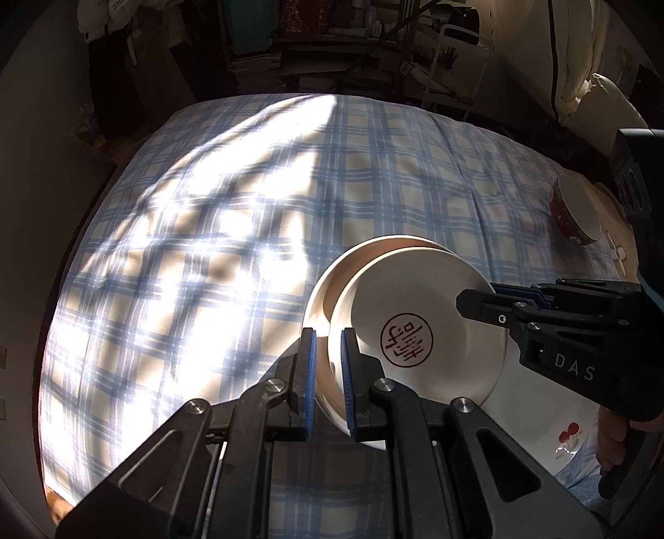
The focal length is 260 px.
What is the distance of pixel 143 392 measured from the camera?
0.159 m

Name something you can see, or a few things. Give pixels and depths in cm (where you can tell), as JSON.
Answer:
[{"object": "red patterned bowl", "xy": [575, 216]}, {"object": "cherry plate", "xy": [556, 427]}, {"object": "blue plaid cloth", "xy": [249, 207], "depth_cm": 23.9}, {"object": "white inner bowl", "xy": [428, 299], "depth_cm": 16.0}, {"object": "red round stamp", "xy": [407, 339], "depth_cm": 15.8}, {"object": "outer bowl", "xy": [328, 299], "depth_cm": 13.7}]

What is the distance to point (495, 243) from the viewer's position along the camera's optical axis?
0.237m

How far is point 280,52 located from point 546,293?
41.57 inches

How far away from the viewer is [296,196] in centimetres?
24.8

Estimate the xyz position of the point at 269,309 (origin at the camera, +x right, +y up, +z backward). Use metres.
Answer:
(-0.047, -0.031, -0.200)

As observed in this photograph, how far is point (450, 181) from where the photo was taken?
0.274m

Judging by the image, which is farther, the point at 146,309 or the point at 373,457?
the point at 146,309

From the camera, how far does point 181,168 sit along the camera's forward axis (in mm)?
270

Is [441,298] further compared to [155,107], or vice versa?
[155,107]

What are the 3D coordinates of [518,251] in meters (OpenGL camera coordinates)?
(0.218, 0.021, -0.235)

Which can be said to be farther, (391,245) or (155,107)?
(155,107)

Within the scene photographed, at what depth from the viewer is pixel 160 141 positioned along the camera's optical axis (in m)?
0.332

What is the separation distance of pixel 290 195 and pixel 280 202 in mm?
13

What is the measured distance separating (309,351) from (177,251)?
0.187m

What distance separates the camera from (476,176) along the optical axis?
0.289 meters

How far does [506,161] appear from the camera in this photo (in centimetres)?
31.3

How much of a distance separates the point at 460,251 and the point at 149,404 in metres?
0.321
